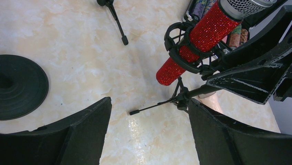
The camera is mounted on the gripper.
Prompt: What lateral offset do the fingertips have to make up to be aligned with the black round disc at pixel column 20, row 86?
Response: Left: 21.1 centimeters.

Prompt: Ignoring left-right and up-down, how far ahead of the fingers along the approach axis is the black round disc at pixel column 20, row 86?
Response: 7.0 centimeters.

